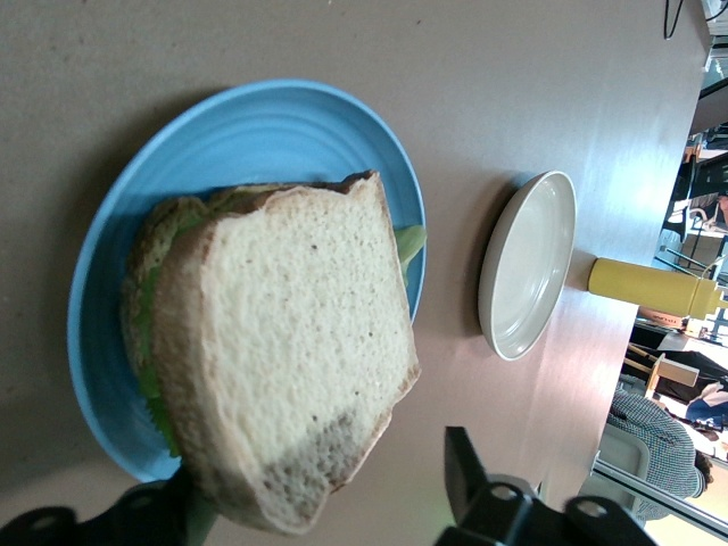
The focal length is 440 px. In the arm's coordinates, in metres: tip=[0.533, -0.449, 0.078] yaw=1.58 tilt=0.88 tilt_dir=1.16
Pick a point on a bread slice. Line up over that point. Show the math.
Bread slice: at (284, 355)
Spot straight below the gripper: (339, 444)
Error right in the image: about -0.016 m
Error up in the image: about 0.044 m
Image right, in the arm's axes = (cos(yaw), sin(yaw)) = (cos(1.58), sin(1.58)) = (-0.009, 1.000)
Image up, in the arm's axes = (-sin(yaw), cos(yaw)) = (-1.000, -0.009)
Move = error right * image right + error up * image up = -0.016 * (-0.009, 1.000) + 0.044 * (-1.000, -0.009) = (-0.044, -0.016) m
Goal = tip + move = (0.533, -0.449) + (-0.044, -0.016) = (0.489, -0.465) m
Length of the move = sqrt((-0.044)^2 + (-0.016)^2) = 0.047 m
Lined up before the move (within 0.02 m)? 0.047 >= 0.02, so no
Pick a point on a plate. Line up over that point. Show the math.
Plate: at (527, 261)
Spot straight below the gripper: (339, 444)
Error right in the image: about 0.363 m
Error up in the image: about -0.053 m (measured parallel to the ground, though from here the point appears above the landing spot)
Image right, in the arm's axes = (cos(yaw), sin(yaw)) = (cos(1.58), sin(1.58)) = (-0.009, 1.000)
Image up, in the arm's axes = (-sin(yaw), cos(yaw)) = (-1.000, -0.009)
Move = error right * image right + error up * image up = 0.363 * (-0.009, 1.000) + (-0.053) * (-1.000, -0.009) = (0.050, 0.363) m
Goal = tip + move = (0.533, -0.449) + (0.050, 0.363) = (0.583, -0.086) m
Length of the move = sqrt(0.050^2 + 0.363^2) = 0.366 m
Lined up before the move (within 0.02 m)? 0.366 >= 0.02, so no
